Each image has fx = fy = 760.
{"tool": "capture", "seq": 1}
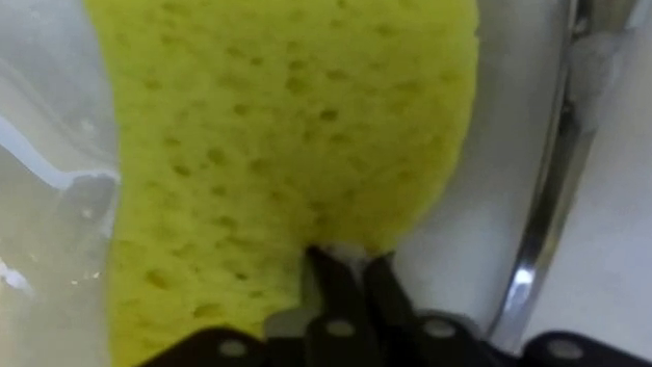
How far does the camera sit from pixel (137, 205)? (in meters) Around 0.159 metres.
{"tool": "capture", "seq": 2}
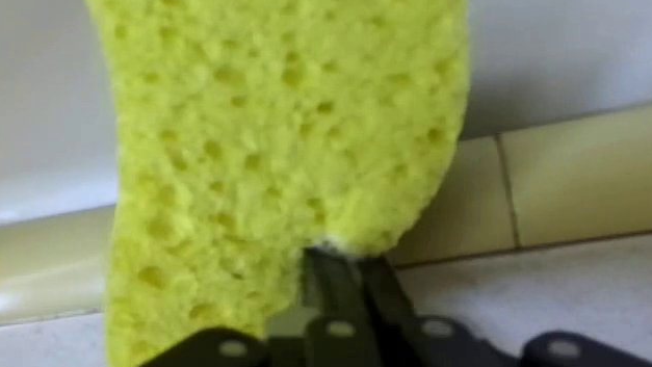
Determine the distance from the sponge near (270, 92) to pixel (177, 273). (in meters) Around 0.042 metres.
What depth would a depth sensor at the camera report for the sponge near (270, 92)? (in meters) Around 0.148 metres.
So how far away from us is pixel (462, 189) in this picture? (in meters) Around 0.176 metres.
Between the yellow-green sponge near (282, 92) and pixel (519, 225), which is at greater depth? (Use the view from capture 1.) Pixel (519, 225).
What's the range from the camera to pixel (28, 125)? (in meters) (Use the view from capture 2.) Around 0.333 metres.
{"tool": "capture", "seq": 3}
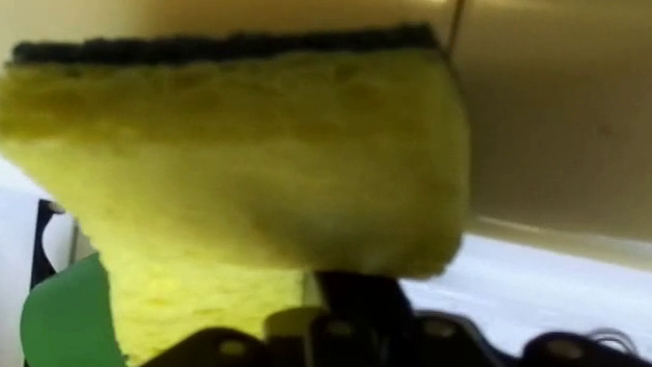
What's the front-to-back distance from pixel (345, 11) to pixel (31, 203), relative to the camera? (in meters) Around 0.202 metres.
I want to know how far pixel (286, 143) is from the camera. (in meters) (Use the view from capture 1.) Around 0.156 metres.
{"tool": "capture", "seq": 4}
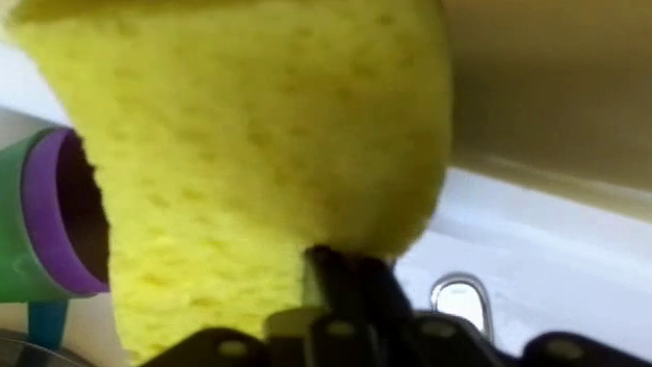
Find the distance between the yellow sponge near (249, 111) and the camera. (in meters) Around 0.143 metres.
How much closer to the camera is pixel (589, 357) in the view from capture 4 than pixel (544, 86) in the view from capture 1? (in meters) 0.049 metres.
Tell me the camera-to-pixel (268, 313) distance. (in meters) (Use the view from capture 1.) Around 0.167 metres.
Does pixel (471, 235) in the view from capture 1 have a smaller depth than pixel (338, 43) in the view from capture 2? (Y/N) N.
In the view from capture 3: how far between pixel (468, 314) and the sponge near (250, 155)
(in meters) Around 0.241 metres.
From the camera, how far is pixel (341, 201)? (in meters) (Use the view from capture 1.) Around 0.162 metres.
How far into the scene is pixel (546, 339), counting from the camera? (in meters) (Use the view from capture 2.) Around 0.130 metres.
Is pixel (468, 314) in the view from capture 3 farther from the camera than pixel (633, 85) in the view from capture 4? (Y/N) Y.
